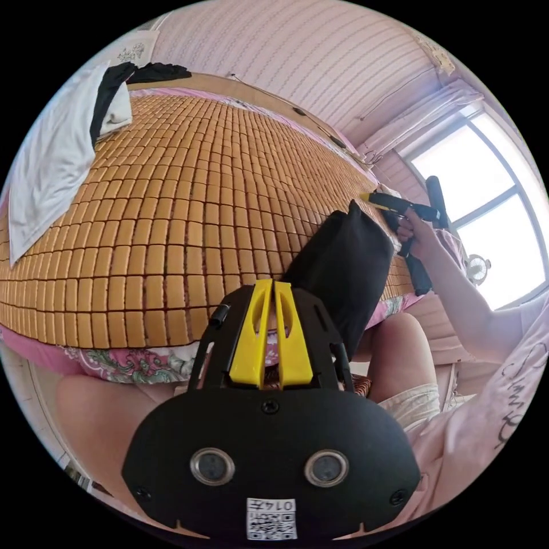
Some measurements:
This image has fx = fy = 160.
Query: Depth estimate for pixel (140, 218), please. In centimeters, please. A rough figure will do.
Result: approximately 18 centimeters
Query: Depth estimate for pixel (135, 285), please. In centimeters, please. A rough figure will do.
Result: approximately 16 centimeters
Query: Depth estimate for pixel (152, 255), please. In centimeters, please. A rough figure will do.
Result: approximately 18 centimeters
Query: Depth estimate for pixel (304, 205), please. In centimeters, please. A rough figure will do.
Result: approximately 38 centimeters
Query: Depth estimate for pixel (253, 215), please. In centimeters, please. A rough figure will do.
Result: approximately 29 centimeters
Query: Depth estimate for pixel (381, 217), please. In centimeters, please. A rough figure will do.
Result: approximately 77 centimeters
